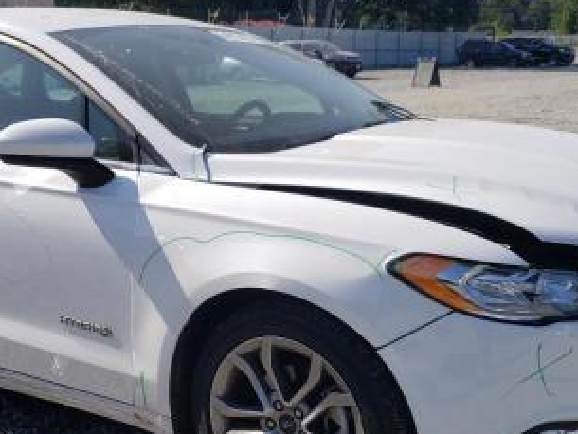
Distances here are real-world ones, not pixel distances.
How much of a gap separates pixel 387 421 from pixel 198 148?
1092 mm

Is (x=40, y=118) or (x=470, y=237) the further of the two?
(x=40, y=118)

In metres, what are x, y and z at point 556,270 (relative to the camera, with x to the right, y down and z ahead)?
(0.72, 0.15, 2.79)

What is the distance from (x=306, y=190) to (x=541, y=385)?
89cm

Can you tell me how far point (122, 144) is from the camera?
11.0ft

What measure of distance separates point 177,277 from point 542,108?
62.4 feet

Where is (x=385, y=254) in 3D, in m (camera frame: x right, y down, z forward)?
(0.27, 0.11, 2.81)

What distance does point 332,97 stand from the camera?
4198 millimetres

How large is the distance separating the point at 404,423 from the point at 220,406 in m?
0.62

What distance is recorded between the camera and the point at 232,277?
9.80ft

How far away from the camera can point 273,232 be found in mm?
2976

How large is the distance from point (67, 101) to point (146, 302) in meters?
0.82

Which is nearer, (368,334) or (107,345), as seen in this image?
(368,334)

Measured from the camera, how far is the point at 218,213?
3071 mm

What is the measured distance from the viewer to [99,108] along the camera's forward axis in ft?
11.2

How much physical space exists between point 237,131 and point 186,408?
3.19 feet

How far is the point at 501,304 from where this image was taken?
2.75m

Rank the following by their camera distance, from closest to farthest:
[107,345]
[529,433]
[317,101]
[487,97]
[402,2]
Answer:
[529,433] < [107,345] < [317,101] < [487,97] < [402,2]

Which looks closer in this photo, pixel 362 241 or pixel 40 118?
pixel 362 241

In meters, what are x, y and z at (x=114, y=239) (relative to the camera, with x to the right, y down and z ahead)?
(-0.57, 0.07, 3.23)

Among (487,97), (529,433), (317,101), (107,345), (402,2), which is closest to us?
(529,433)

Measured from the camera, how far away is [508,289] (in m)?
2.75

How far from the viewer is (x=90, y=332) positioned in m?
3.33
